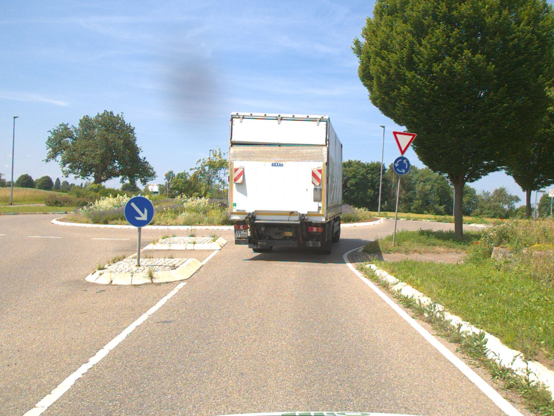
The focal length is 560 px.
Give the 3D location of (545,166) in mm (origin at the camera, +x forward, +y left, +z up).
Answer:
(26200, -12806, 1863)

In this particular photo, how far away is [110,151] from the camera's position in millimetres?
77571

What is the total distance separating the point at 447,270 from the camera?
10865 mm

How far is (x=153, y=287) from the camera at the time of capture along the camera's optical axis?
33.1ft

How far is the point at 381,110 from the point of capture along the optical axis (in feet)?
66.0

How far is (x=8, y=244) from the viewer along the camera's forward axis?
18.9m

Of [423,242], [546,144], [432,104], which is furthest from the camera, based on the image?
[546,144]

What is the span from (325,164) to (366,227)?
16759 mm

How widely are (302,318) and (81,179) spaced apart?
3096 inches

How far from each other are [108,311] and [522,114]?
51.5 ft

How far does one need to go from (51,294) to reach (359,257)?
869cm

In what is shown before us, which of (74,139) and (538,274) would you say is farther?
(74,139)

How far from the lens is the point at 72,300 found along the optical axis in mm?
8786

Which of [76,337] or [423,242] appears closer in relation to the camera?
[76,337]

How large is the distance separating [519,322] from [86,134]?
257 ft

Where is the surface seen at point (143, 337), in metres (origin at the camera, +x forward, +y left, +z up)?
(6.45, 1.52, -1.41)

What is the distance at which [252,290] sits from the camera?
9579 millimetres

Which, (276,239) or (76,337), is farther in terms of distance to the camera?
(276,239)

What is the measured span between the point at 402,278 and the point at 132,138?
235ft

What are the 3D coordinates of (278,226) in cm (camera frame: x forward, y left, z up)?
(1614, -5, -52)

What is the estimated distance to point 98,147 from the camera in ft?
248

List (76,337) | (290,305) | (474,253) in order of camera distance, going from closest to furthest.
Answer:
1. (76,337)
2. (290,305)
3. (474,253)

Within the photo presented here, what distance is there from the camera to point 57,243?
63.4 ft
